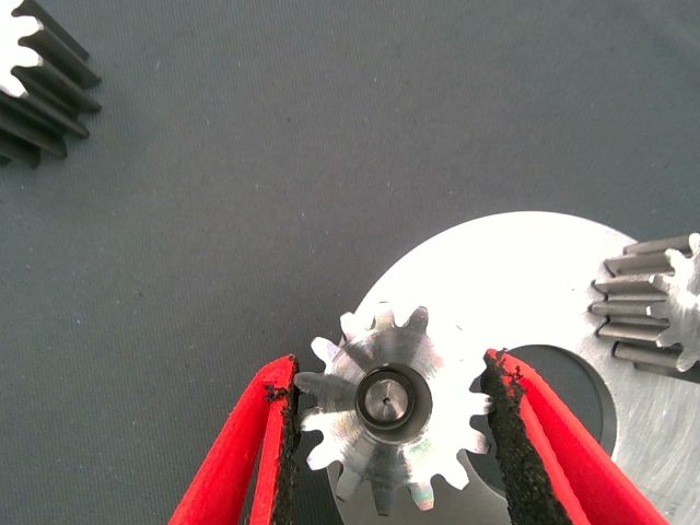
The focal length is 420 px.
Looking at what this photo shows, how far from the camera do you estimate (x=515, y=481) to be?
0.247 feet

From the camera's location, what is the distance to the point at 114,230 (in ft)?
0.472

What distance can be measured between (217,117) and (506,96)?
10.6cm

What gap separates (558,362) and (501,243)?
4.6cm

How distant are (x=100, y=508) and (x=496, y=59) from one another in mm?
210

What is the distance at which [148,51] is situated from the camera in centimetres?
14.9

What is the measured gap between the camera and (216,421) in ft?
0.465

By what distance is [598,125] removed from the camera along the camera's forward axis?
0.155 meters

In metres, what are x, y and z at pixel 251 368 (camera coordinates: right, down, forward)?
(-0.036, 0.038, 0.143)

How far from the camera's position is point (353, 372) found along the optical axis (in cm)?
8.6

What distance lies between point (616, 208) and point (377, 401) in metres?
0.123

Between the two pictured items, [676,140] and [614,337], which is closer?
[614,337]

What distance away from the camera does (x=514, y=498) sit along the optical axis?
0.076 m

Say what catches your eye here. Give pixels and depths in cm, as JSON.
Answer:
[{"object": "round steel plate", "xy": [525, 275], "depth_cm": 14.0}, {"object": "smaller gear", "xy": [387, 421], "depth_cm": 8.4}]

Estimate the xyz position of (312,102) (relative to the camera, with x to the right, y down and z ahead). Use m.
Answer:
(-0.016, -0.055, 0.151)

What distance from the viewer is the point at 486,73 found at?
0.155 m
